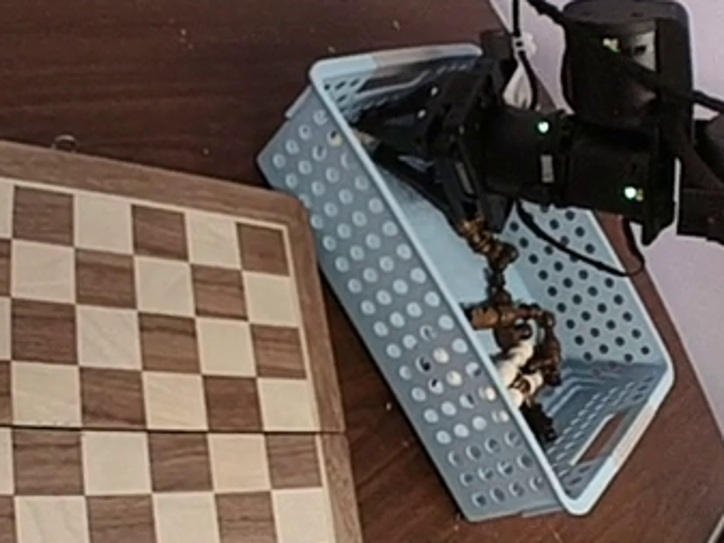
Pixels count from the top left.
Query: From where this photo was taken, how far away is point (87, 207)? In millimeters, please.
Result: 335 millimeters.
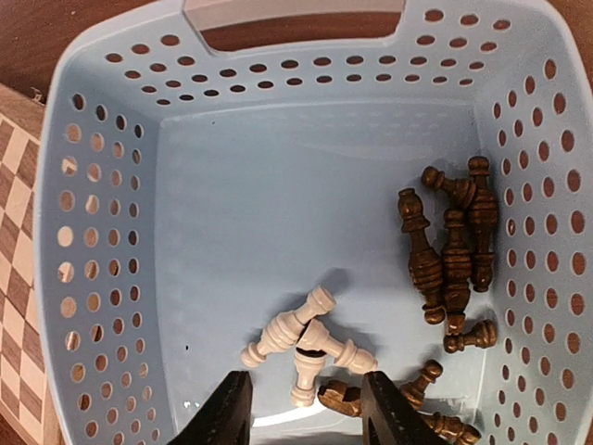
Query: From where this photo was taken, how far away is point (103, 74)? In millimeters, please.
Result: 115 millimeters.
